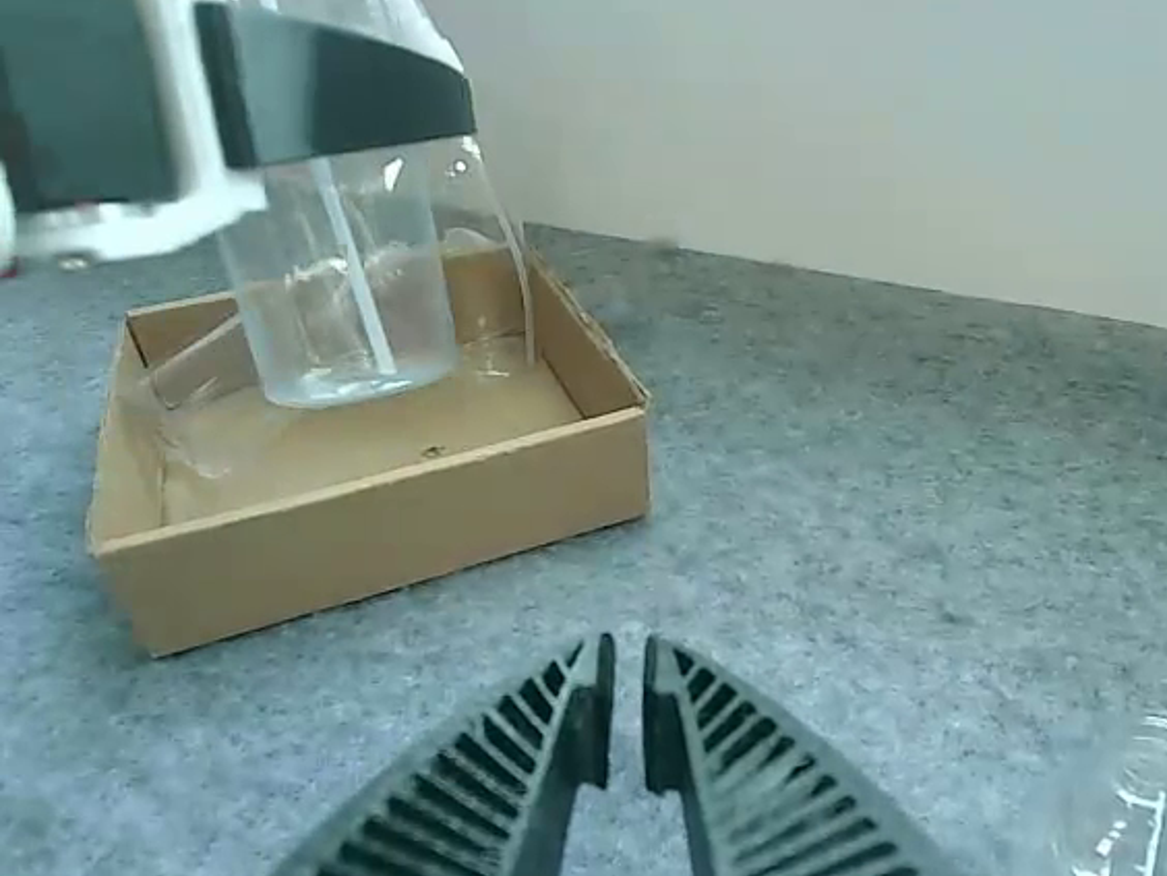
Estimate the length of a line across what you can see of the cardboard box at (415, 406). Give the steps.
Real size ~ 15.6 cm
Opposite edges: (92, 500), (612, 349)
Size in pixels = sqrt((612 - 92)**2 + (500 - 349)**2) = 541 px
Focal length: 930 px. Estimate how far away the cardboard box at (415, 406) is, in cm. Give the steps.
Distance from the camera = focal length * real size / size in pixels = 930 * 15.6 / 541 = 26.8 cm
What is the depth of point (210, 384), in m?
0.359
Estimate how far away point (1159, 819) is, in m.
0.216
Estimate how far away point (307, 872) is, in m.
0.084
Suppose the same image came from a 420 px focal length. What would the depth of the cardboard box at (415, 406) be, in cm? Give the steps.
Distance from the camera = focal length * real size / size in pixels = 420 * 15.6 / 541 = 12.1 cm
